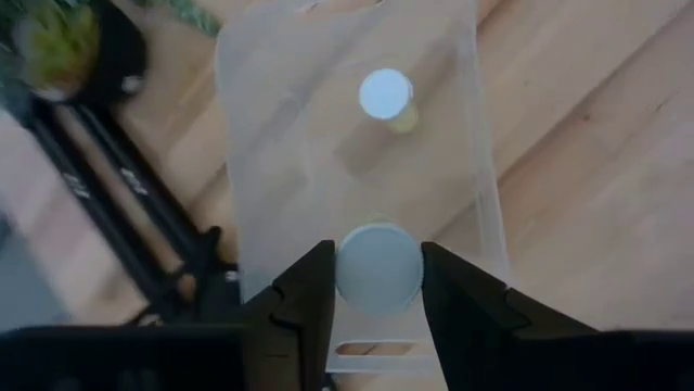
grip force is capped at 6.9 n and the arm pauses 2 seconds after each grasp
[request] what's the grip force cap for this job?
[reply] the grip force is capped at 6.9 n.
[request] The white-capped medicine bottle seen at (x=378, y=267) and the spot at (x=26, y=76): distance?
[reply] 31.4 cm
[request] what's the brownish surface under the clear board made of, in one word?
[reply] wood
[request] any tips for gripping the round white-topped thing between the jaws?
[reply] squeeze gently and keep it upright
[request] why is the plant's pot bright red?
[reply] it isn't, the pot is black
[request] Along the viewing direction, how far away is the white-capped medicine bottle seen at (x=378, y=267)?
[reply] 10.8 cm
